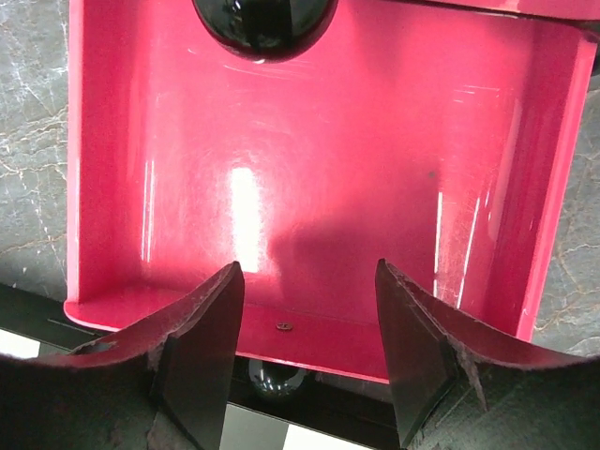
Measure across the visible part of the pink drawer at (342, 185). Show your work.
Real span ≈ 16.9 cm
Endpoints: (68, 151), (560, 213)
Apparent span = √((560 - 68)² + (213 - 151)²) = 496 px
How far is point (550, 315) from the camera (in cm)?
17.0
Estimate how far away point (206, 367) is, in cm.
9.9
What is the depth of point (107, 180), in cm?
16.3
